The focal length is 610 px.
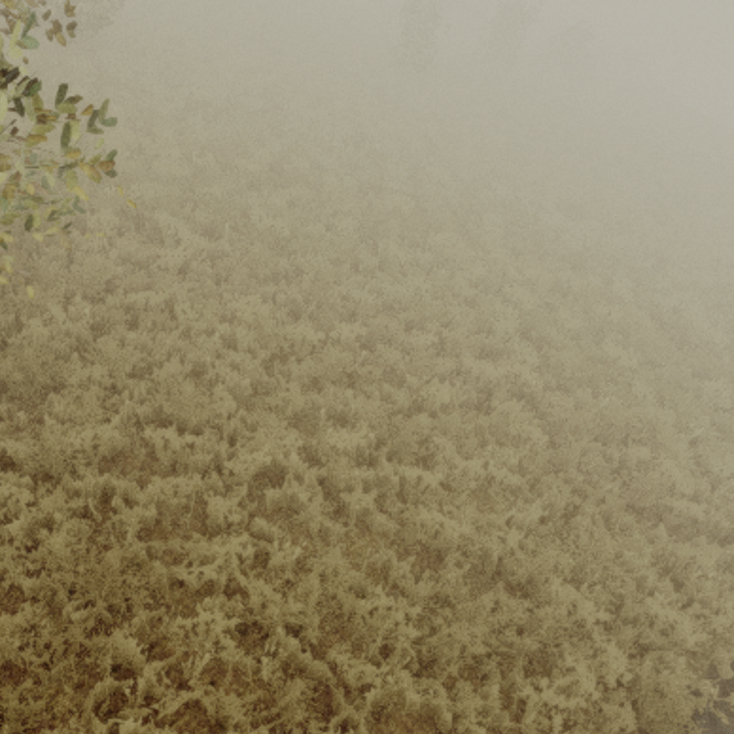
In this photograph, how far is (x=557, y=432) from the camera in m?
9.58

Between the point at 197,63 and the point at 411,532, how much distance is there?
1554 cm

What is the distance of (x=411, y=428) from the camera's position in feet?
25.5

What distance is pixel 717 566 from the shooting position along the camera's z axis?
8531 millimetres

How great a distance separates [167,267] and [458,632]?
666cm

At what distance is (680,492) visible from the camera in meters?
9.25

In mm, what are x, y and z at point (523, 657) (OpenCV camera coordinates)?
(1604, 3008, 6712)

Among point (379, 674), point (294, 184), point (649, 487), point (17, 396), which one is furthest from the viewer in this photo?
point (294, 184)

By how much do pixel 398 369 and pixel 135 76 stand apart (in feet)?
39.5

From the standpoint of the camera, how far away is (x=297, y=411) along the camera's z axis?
8151mm

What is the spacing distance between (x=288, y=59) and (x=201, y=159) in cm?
1013

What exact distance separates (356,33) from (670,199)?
51.8 feet

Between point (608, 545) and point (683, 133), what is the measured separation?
2997 centimetres

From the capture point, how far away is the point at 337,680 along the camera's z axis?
5.90 meters

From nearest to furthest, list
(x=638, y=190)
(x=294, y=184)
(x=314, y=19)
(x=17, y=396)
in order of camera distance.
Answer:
(x=17, y=396)
(x=294, y=184)
(x=638, y=190)
(x=314, y=19)

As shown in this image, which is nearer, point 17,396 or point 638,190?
point 17,396

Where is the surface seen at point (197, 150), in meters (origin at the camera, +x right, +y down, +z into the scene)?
(-3.80, -4.86, 12.96)

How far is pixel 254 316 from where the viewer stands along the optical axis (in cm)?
882

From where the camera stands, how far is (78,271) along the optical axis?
905 centimetres

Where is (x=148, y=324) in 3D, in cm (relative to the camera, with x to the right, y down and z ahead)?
(-300, -60, 807)

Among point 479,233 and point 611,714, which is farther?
point 479,233

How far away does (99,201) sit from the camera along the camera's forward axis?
9766 mm
